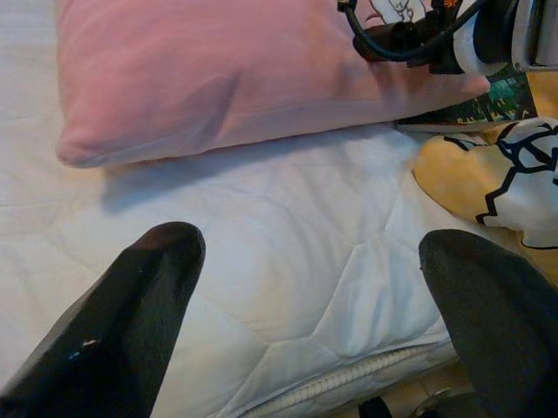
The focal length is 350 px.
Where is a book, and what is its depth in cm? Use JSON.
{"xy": [508, 102], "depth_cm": 39.8}
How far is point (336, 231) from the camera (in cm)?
32.4
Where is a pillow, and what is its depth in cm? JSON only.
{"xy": [166, 77], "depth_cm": 25.6}
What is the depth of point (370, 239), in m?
0.328
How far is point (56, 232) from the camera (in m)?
0.281
